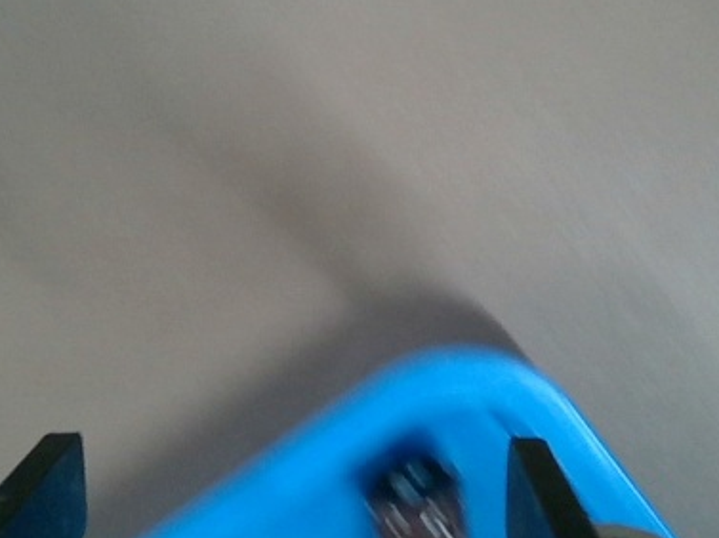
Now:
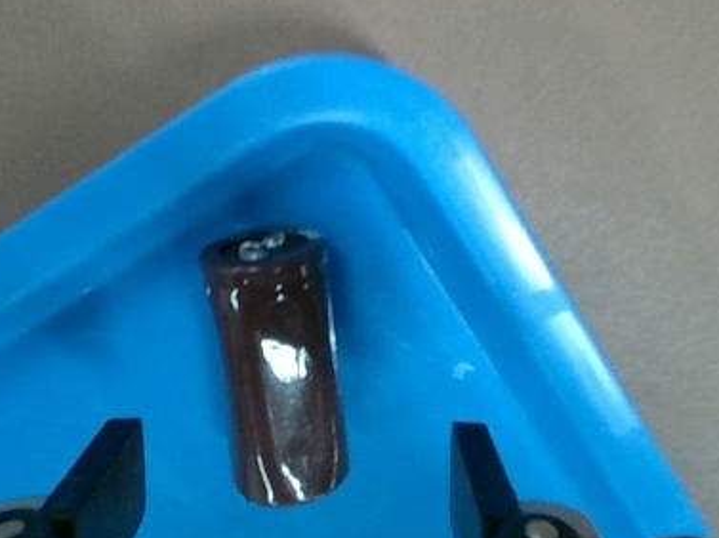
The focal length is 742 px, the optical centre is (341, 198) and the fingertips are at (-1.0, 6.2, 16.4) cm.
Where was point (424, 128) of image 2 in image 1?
[528, 392]
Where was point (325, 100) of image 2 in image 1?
[453, 382]
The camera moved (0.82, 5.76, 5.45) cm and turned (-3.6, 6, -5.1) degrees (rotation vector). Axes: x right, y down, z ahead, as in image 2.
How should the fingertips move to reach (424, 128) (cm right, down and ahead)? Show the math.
Same point in image 1: (528, 392)
Lens distortion: small
With the camera's turn undone = (528, 392) rotated by (3.6, -6, 5.1) degrees = (430, 352)
Shift in y = 352 − 128 = 224 px
Pixels from centre = 352 − 198 = 154 px
Depth = (focal length × move down − pixels from centre × move ahead) / shift = (742 × 5.76 − 154 × 5.45) / 224 = (4273.92 − 839.3) / 224 = 3434.62 / 224 = 15.3 cm
Right of the camera = (x − centre x) × depth / focal length = (424 − 341) × 15.3 / 742 = 1.7 cm
Down from the camera = (y − centre y) × depth / focal length = (128 − 198) × 15.3 / 742 = -1.4 cm
From the fingertips = (right, down, depth) − fingertips = (1.7, -1.4, 15.3) − (-1.0, 6.2, 16.4) = (2.7, -7.6, -1.1) cm
If I closed now, would that point be between the fingertips? no
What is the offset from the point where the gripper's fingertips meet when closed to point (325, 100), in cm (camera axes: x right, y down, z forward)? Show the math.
Same point in image 1: (453, 382)
Lens distortion: small
With the camera's turn undone = (453, 382) rotated by (3.6, -6, 5.1) degrees = (359, 337)
Shift in y = 337 − 100 = 237 px
Pixels from centre = 337 − 198 = 139 px
Depth = (focal length × move down − pixels from centre × move ahead) / shift = (742 × 5.76 − 139 × 5.45) / 237 = (4273.92 − 757.55) / 237 = 3516.37 / 237 = 14.8 cm
Right of the camera = (x − centre x) × depth / focal length = (325 − 341) × 14.8 / 742 = -0.3 cm
Down from the camera = (y − centre y) × depth / focal length = (100 − 198) × 14.8 / 742 = -2.0 cm
From the fingertips = (right, down, depth) − fingertips = (-0.3, -2.0, 14.8) − (-1.0, 6.2, 16.4) = (0.7, -8.2, -1.6) cm
If I closed now, would that point be between the fingertips? no
